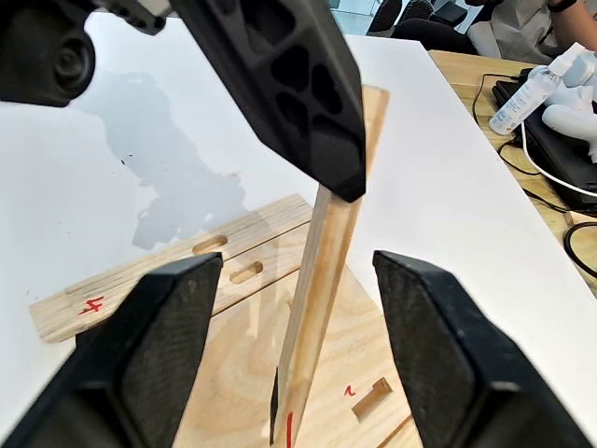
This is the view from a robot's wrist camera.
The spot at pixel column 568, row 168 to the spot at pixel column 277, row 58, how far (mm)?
552 mm
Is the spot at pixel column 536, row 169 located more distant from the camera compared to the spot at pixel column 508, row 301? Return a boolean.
true
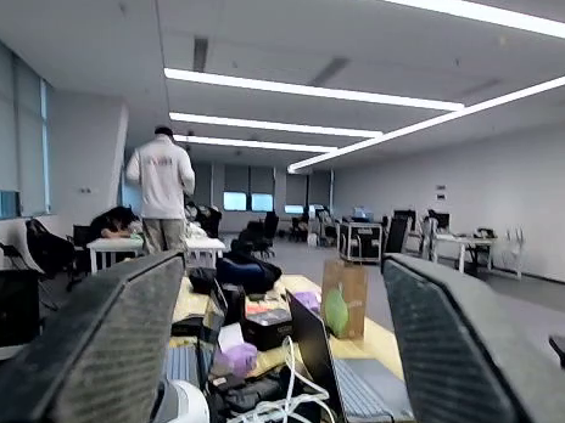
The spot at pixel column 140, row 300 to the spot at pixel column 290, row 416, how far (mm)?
722 mm
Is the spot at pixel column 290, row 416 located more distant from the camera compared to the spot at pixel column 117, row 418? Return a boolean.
true
